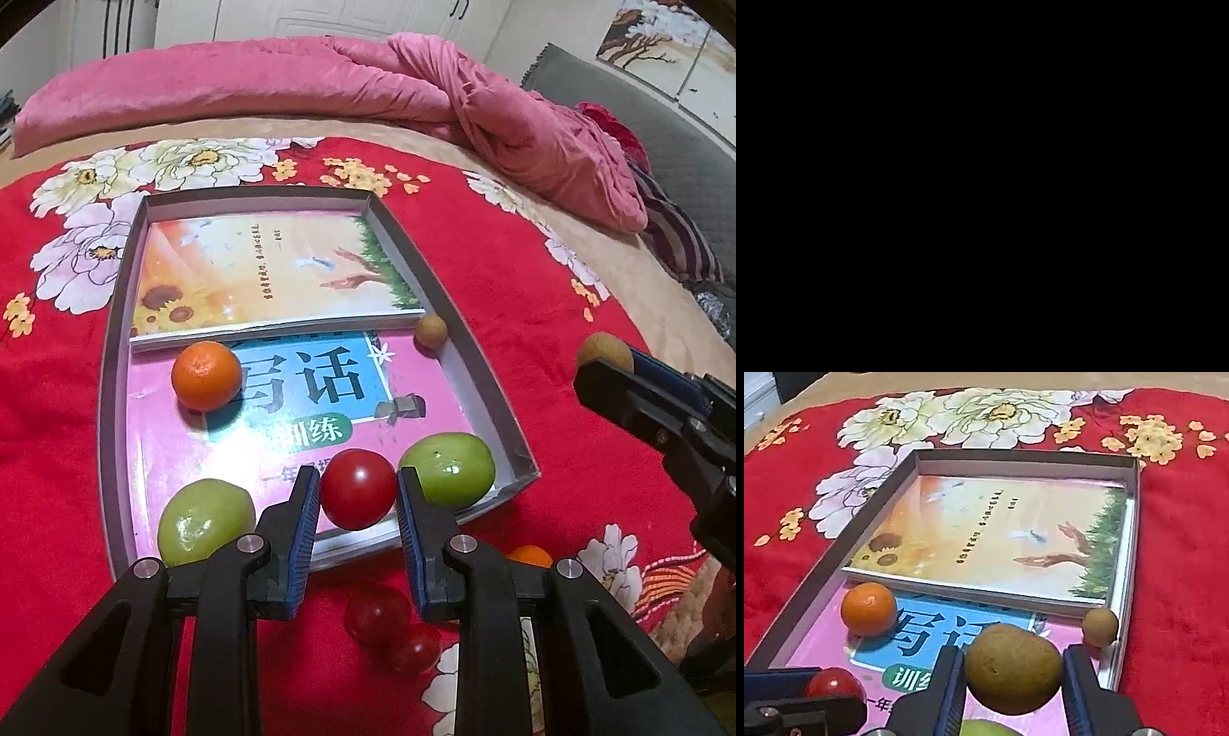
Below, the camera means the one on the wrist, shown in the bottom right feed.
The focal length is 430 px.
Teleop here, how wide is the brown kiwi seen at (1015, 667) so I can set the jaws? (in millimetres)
27 mm

